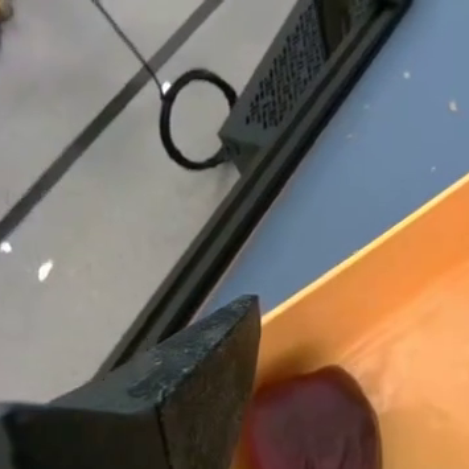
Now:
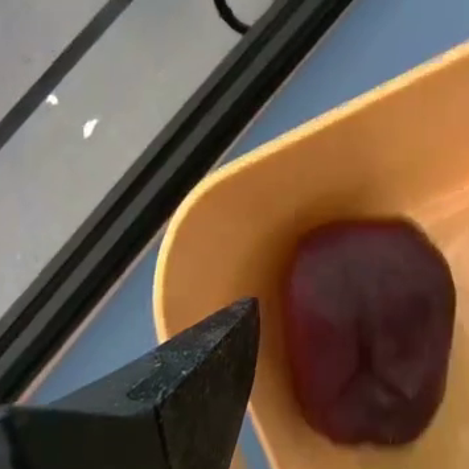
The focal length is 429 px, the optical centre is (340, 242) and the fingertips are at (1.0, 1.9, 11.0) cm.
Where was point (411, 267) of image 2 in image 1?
[342, 406]
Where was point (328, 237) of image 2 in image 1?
[276, 397]
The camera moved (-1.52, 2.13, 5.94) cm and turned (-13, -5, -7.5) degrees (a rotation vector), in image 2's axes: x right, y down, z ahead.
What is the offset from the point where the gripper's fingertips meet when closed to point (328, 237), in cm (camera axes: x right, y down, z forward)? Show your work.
In image 1: (276, 397)
Lens distortion: small
Corrected for the turn = (276, 397) rotated by (13, 5, 7.5) degrees = (304, 286)
Shift in y = 286 - 237 = 49 px
Pixels from centre = 286 - 242 = 44 px
Depth = (focal length * move down - pixels from centre * move ahead) / shift = (429 * 2.13 - 44 * 5.94) / 49 = (913.77 - 261.36) / 49 = 652.41 / 49 = 13.3 cm
Right of the camera = (x - centre x) * depth / focal length = (328 - 340) * 13.3 / 429 = -0.4 cm
Down from the camera = (y - centre y) * depth / focal length = (237 - 242) * 13.3 / 429 = -0.2 cm
From the fingertips = (right, down, depth) - fingertips = (-0.4, -0.2, 13.3) - (1.0, 1.9, 11.0) = (-1.4, -2.1, 2.3) cm
Would closing now pinch that exact spot? no
